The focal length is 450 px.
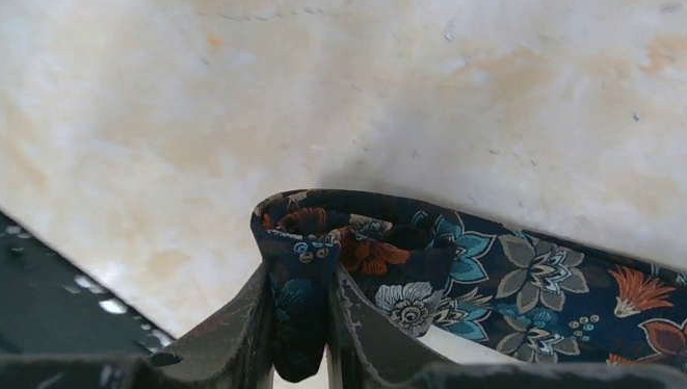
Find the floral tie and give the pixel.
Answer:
[519,279]

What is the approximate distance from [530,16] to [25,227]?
0.24m

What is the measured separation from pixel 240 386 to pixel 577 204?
149 mm

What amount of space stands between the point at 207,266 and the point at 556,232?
0.15m

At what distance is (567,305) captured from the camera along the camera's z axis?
17.0cm

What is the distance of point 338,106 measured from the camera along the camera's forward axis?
179 mm

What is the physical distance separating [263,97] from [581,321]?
0.15m

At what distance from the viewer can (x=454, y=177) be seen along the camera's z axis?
177mm

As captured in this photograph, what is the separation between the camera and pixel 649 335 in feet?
0.55

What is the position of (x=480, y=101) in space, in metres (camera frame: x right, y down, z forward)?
(0.051, -0.034, 0.171)

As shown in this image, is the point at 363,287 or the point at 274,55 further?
the point at 274,55

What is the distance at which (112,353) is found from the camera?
21.3cm

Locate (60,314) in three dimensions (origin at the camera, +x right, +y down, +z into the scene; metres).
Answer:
(-0.142, 0.060, 0.214)

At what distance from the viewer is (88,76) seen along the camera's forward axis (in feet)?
0.64

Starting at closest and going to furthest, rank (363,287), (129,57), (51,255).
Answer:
1. (363,287)
2. (129,57)
3. (51,255)

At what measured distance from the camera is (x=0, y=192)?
0.21 m

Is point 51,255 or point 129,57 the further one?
point 51,255

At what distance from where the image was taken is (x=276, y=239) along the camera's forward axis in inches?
4.73
